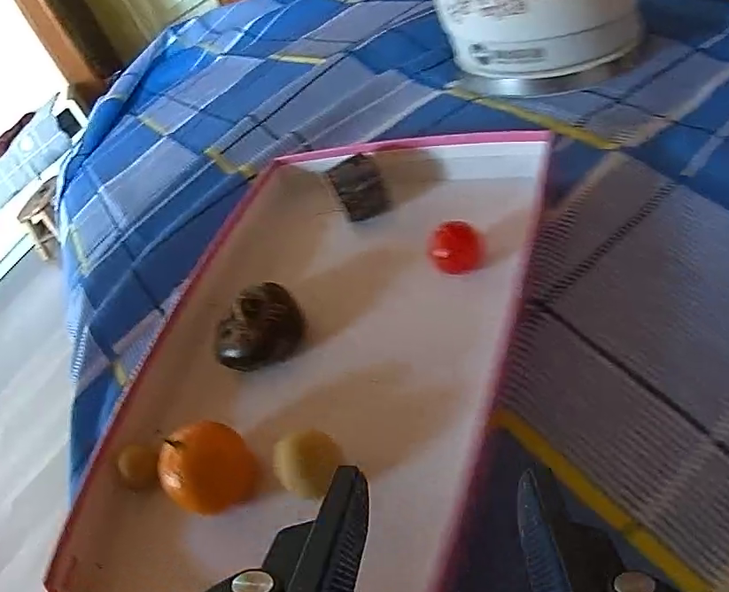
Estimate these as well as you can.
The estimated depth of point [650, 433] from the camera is 18 cm.
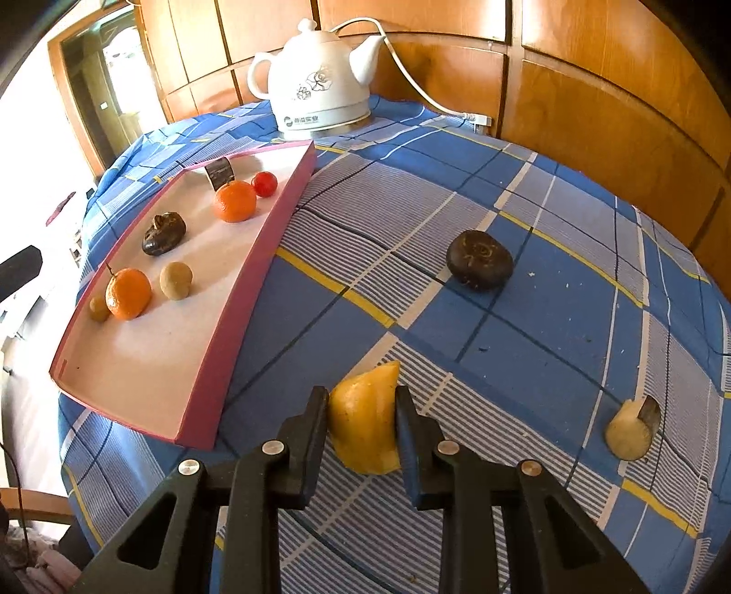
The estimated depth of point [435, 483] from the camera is 7 cm.
